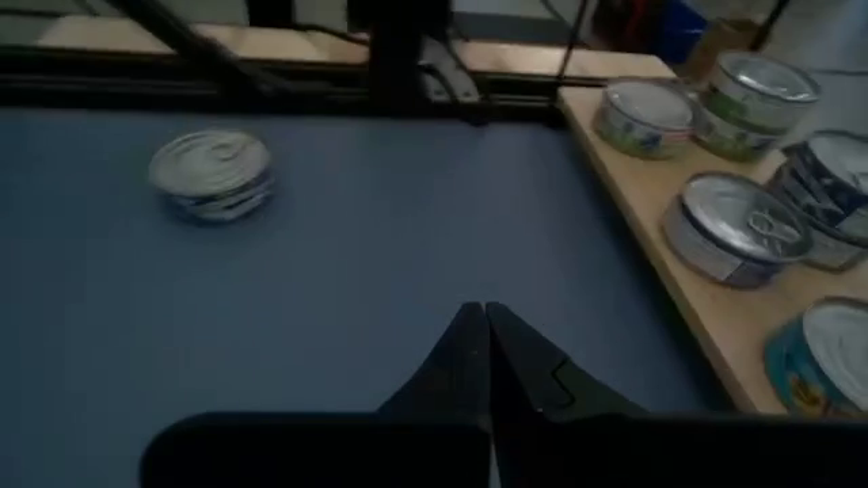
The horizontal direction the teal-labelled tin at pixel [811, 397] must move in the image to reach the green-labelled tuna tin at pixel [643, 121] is left.
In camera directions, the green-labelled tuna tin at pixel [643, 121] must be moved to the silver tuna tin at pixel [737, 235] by 2.1 centimeters to the right, 9.6 centimeters down and 8.2 centimeters back.
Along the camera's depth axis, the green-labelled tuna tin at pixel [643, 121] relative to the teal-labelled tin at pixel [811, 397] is farther.
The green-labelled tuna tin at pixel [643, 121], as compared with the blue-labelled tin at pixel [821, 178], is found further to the left in the image.
